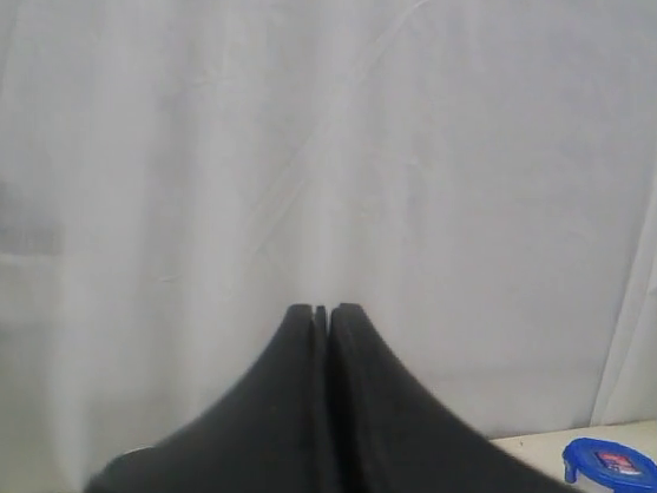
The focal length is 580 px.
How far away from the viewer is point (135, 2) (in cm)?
60.5

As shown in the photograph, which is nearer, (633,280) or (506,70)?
(506,70)

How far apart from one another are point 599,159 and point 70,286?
778mm

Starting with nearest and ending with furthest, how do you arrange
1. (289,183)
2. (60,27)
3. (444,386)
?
1. (60,27)
2. (289,183)
3. (444,386)

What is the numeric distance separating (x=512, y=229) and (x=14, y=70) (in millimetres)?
675

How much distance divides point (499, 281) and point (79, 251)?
587 mm

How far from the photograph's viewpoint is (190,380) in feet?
2.390

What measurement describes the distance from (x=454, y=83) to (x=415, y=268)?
26.1 centimetres

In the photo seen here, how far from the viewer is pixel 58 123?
1.979 feet

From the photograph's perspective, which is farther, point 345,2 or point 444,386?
point 444,386

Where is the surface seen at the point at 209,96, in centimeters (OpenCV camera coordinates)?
(-13.6, -17.1, 65.6)

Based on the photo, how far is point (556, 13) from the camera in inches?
32.23

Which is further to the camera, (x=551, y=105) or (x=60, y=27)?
(x=551, y=105)

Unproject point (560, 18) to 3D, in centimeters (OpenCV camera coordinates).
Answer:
(33.4, -32.8, 82.3)

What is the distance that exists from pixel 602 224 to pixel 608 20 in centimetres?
31.5

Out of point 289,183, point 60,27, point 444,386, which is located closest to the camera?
point 60,27

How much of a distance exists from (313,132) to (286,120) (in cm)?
3.9

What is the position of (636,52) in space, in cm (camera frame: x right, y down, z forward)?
(47.7, -30.1, 89.2)

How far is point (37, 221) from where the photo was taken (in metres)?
0.617

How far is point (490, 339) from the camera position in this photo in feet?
2.959

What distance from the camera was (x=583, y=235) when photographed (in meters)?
0.931

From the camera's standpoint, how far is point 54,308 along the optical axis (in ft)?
2.116

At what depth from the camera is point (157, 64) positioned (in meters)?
0.627
